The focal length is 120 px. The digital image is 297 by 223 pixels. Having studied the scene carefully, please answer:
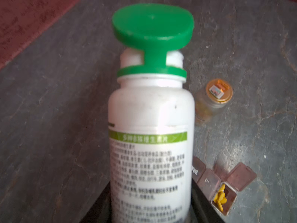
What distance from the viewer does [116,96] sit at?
6.1 cm

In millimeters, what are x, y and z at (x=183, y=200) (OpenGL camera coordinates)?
(18, -41, -62)

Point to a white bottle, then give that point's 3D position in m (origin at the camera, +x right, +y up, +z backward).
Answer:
[151, 115], at (0.001, -0.002, -0.054)

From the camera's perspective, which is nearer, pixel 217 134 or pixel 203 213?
pixel 203 213

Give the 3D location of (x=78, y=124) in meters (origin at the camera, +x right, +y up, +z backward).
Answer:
(-0.151, -0.026, -0.276)

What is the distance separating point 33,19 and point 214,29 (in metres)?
0.519

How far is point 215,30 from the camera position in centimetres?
34.1

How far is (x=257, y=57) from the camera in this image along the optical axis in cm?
30.3

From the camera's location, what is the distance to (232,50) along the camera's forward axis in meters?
0.315

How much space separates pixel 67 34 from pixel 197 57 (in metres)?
0.376

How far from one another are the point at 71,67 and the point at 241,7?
507mm

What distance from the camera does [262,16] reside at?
34.7 centimetres

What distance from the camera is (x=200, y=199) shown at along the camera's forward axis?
0.069 metres

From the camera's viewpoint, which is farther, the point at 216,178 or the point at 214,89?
the point at 216,178

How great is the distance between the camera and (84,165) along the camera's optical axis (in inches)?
9.71

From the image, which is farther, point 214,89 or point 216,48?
point 216,48

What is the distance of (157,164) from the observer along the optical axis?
0.055 m

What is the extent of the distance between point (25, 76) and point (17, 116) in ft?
0.341
